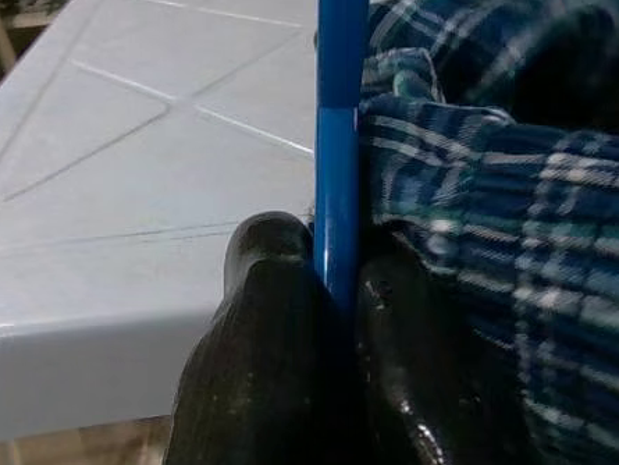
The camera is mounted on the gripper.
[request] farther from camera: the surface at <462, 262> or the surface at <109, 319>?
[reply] The surface at <109, 319>
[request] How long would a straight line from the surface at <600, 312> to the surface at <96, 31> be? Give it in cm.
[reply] ~38.3 centimeters
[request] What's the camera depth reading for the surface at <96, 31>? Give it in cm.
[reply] ~37.5 centimeters
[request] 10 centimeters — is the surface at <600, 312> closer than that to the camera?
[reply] Yes
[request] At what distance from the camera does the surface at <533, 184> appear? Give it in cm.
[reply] ~7.8 centimeters
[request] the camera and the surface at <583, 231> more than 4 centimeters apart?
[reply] Yes
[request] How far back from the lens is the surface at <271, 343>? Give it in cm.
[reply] ~6.4 centimeters
